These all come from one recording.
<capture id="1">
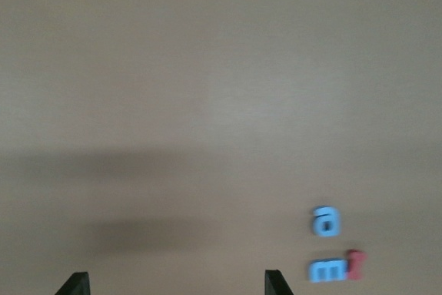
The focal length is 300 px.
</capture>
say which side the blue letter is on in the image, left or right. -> right
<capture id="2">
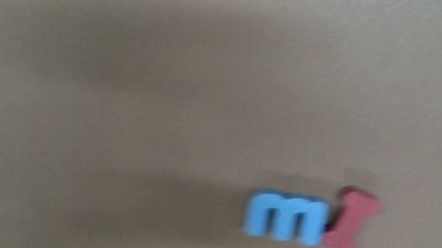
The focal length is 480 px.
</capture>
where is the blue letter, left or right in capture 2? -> right
